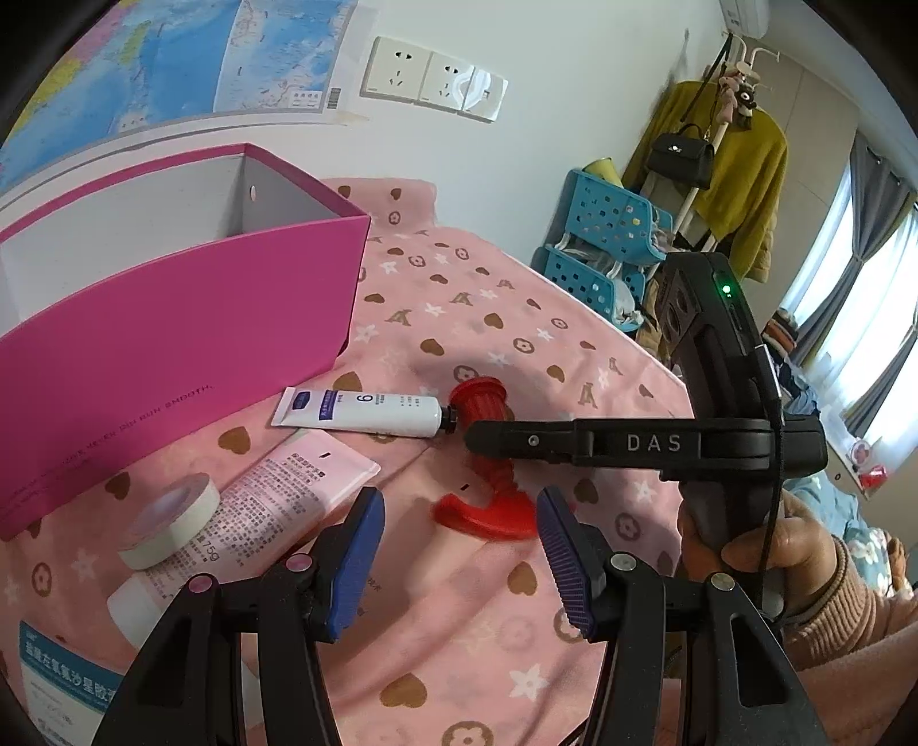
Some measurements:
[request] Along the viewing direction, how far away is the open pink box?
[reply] 117 millimetres.
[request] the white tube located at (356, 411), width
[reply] 23 millimetres.
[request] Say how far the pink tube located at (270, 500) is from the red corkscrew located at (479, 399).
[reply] 128 millimetres.
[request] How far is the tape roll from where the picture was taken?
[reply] 96 millimetres.
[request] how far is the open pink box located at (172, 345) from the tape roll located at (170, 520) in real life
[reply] 76 millimetres.
